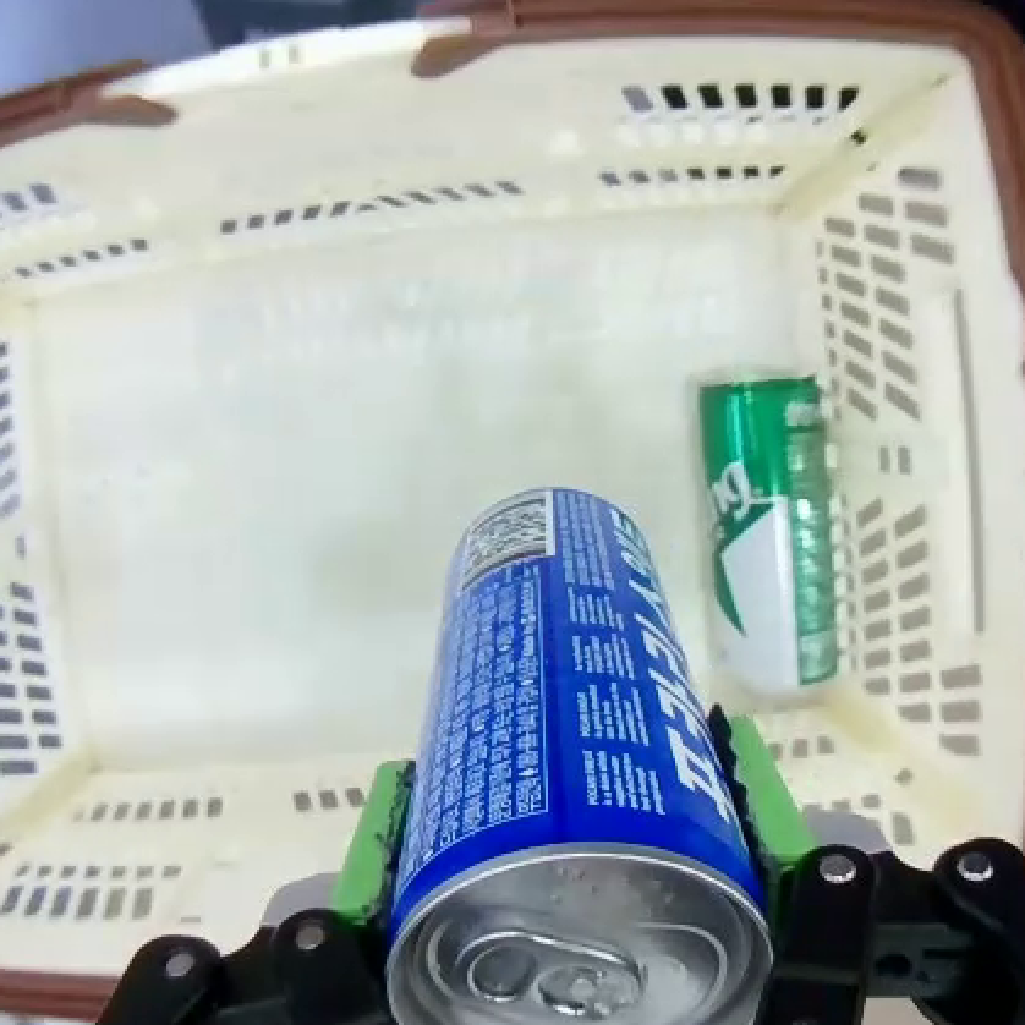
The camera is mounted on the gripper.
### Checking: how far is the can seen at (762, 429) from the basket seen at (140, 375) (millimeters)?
279

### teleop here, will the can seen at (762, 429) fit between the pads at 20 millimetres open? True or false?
false

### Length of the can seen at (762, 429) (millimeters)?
127

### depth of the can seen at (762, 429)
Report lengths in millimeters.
342

